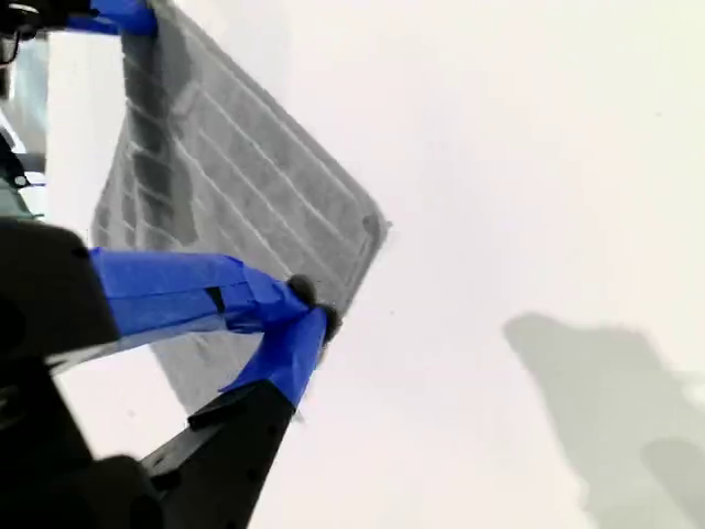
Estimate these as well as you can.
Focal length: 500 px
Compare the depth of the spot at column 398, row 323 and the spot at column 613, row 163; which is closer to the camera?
I'd say the spot at column 613, row 163.

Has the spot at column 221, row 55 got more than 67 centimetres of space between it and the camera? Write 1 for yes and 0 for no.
0

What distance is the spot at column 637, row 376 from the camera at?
The spot at column 637, row 376 sits about 18 centimetres away.

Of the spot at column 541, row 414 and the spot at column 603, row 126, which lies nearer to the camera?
The spot at column 603, row 126 is in front.

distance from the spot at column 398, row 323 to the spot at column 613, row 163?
Straight line: 13 centimetres.

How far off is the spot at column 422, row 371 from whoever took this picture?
Roughly 26 centimetres.

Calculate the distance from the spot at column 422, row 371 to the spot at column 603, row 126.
I get 14 centimetres.

